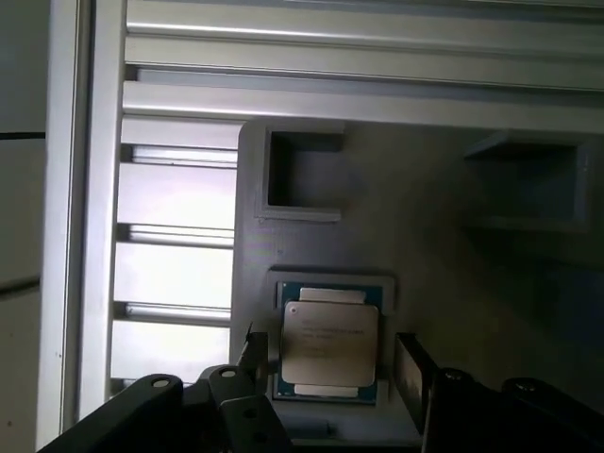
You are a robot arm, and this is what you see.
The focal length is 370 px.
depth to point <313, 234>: 0.177 m
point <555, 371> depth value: 0.179 m
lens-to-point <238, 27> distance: 0.181 m
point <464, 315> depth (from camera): 0.178 m
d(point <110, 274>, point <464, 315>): 0.175 m
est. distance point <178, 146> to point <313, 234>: 0.080 m
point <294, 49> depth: 0.181 m
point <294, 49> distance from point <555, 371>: 0.201 m
